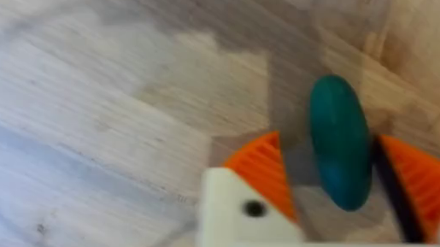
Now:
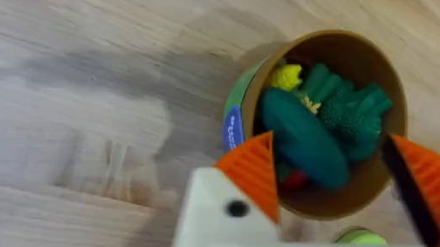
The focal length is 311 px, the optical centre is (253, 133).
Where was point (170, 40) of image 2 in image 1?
out of view
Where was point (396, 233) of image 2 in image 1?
out of view
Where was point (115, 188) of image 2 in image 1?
[368, 36]
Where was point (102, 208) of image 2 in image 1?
[345, 61]
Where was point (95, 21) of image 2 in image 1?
out of view
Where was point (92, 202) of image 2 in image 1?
[336, 49]
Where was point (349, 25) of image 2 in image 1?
out of view
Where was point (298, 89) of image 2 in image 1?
out of view
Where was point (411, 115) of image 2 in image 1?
out of view
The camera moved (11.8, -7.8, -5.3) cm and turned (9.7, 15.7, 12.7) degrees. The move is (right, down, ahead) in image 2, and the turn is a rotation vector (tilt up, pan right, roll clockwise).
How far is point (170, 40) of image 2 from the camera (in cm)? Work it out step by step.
Same point in image 1: out of view, so can't triangulate
Depth by eye ≈ 26.7 cm
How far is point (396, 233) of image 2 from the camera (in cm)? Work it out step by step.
Same point in image 1: out of view, so can't triangulate
Depth by eye ≈ 39.7 cm
